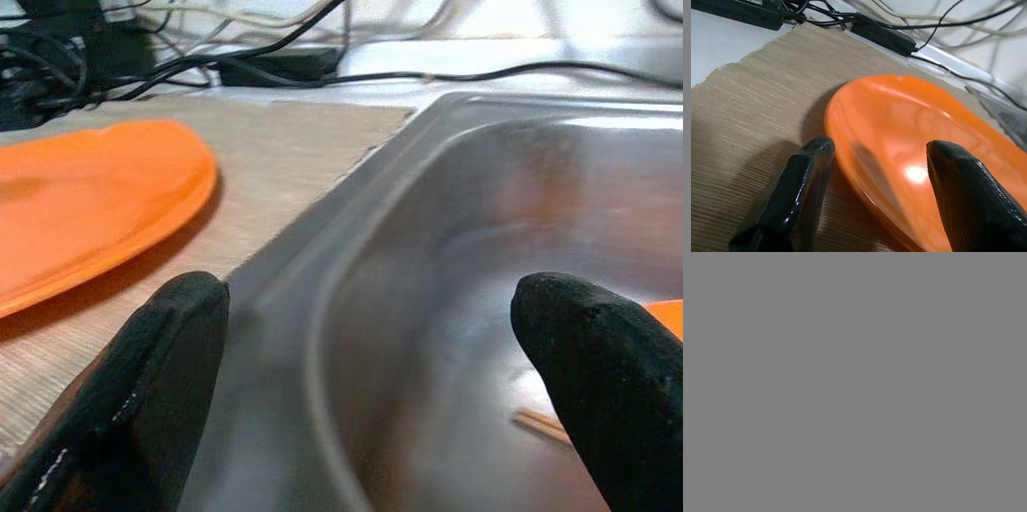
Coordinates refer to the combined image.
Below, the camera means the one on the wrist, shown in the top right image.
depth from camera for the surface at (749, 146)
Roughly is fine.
114 mm

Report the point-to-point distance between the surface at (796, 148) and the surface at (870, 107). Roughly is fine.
90 mm

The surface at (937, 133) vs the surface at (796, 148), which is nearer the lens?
The surface at (796, 148)

